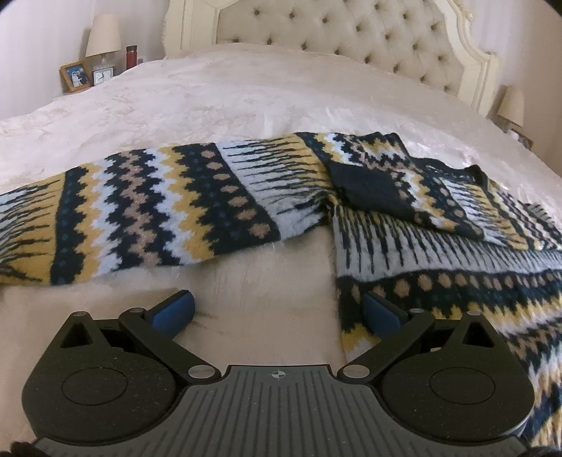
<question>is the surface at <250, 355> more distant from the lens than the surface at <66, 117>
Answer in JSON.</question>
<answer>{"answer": false}</answer>
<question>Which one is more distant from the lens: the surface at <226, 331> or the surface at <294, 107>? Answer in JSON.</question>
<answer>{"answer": "surface at <294, 107>"}</answer>
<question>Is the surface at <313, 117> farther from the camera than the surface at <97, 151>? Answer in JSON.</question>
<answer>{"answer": true}</answer>
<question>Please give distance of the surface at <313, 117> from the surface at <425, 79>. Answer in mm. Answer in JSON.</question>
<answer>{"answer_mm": 1117}</answer>
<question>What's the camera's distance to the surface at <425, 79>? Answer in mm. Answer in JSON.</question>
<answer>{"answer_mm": 968}</answer>
